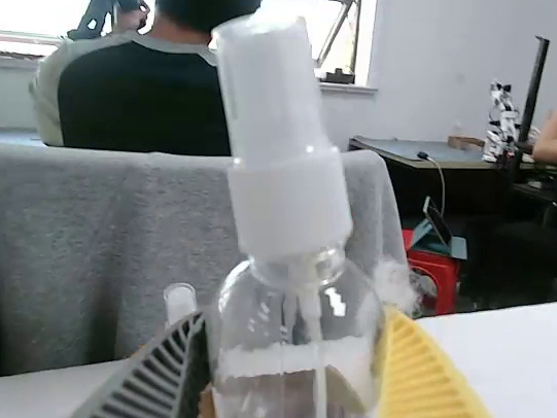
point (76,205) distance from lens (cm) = 41.3
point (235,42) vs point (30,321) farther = point (30,321)
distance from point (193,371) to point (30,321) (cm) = 41.4
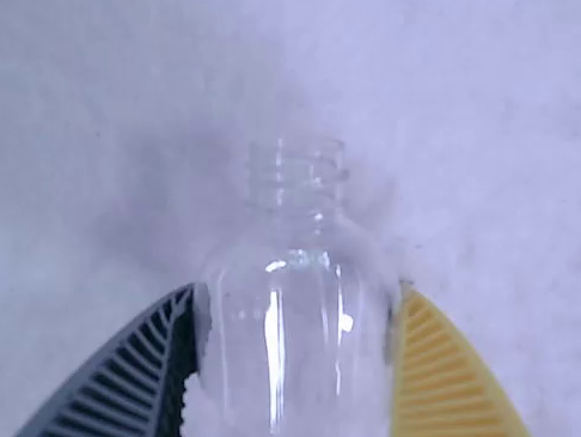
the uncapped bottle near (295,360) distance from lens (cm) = 13.2
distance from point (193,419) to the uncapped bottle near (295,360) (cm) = 3.1
